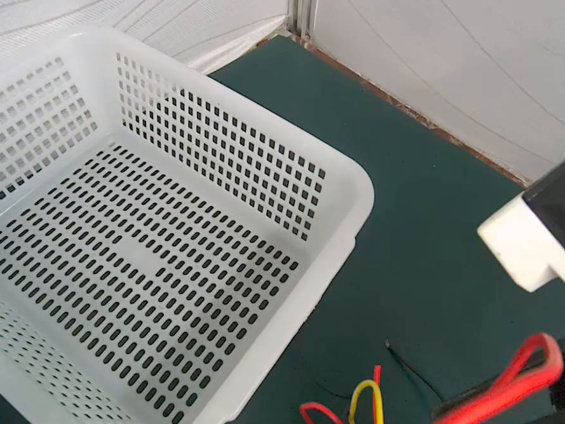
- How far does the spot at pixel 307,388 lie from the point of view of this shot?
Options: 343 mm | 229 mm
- 343 mm
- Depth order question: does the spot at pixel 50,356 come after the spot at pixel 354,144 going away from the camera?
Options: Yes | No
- No
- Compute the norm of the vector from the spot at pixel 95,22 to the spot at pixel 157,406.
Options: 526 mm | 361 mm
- 361 mm
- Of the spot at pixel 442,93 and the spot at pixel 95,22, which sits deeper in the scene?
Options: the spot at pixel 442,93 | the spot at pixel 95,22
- the spot at pixel 442,93
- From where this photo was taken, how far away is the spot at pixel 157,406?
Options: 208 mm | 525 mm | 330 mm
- 330 mm
